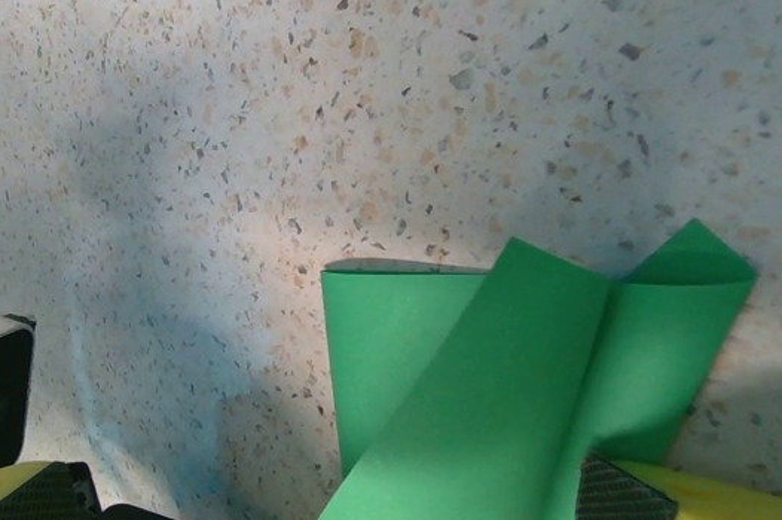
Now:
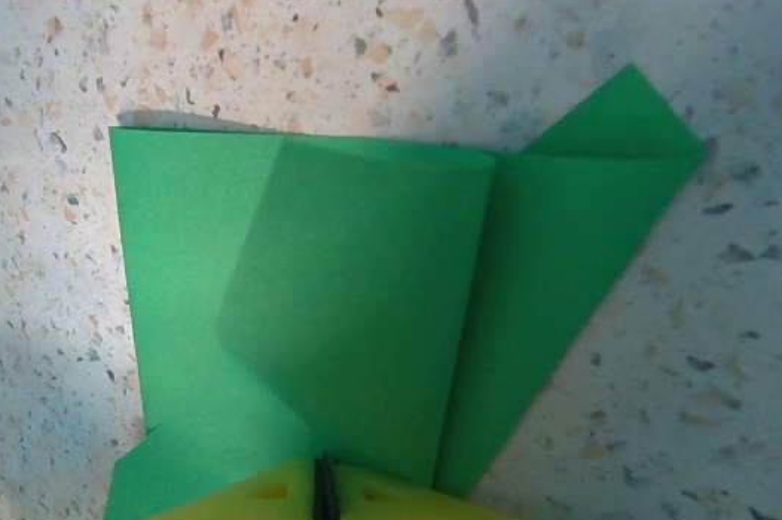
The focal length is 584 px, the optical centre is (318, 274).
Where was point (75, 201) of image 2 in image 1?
[304, 271]
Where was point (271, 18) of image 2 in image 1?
[478, 144]
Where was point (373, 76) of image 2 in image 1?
[561, 189]
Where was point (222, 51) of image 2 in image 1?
[437, 166]
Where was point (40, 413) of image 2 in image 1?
[254, 438]
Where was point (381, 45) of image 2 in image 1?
[568, 167]
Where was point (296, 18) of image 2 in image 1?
[499, 145]
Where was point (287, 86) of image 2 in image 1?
[489, 194]
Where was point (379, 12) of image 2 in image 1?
[567, 144]
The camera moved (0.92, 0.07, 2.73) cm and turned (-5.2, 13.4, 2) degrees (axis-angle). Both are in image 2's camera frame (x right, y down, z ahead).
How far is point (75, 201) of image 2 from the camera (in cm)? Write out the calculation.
In image 1: (304, 271)
Lens distortion: small
Without the rotation = (304, 271) rotated by (5.2, -13.4, -2) degrees = (162, 220)
Parallax in x = 162 − 75 = 87 px
Pixels from centre = 162 − 318 = -156 px
Depth = (focal length × move right − pixels from centre × move ahead) ÷ parallax = (584 × 0.92 − (-156) × 2.73) ÷ 87 = (537.28 − (-425.88)) ÷ 87 = 963.16 ÷ 87 = 11.1 cm
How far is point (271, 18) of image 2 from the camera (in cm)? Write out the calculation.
In image 1: (478, 144)
Lens distortion: small
Without the rotation = (478, 144) rotated by (5.2, -13.4, -2) degrees = (334, 89)
Parallax in y = 89 − 18 = 71 px
Pixels from centre = 89 − 274 = -185 px
Depth = (focal length × move down − pixels from centre × move ahead) ÷ parallax = (584 × 0.07 − (-185) × 2.73) ÷ 71 = (40.88 − (-505.05)) ÷ 71 = 545.93 ÷ 71 = 7.7 cm
